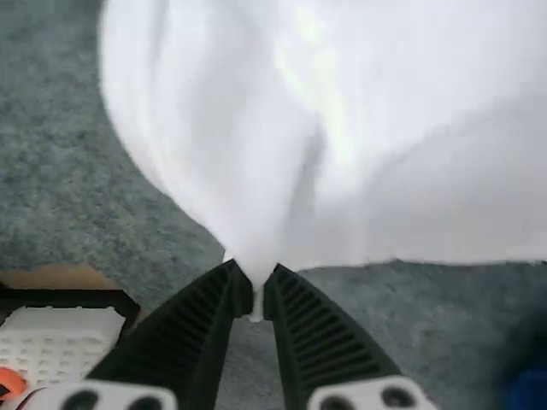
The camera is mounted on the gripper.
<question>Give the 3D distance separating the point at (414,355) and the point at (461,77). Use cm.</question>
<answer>12.8</answer>
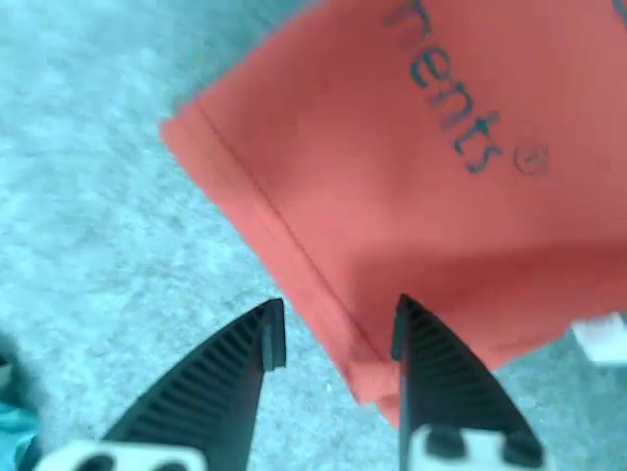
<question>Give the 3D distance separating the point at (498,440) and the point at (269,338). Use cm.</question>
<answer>6.2</answer>
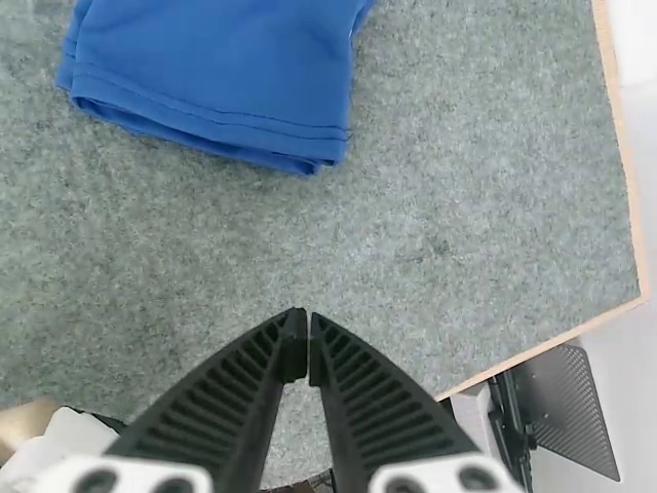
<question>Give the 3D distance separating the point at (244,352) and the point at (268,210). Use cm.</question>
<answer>17.6</answer>
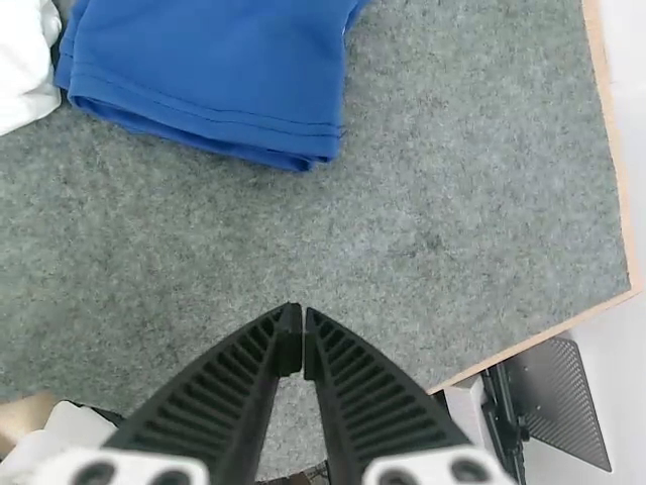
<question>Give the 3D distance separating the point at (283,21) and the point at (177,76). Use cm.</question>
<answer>6.5</answer>
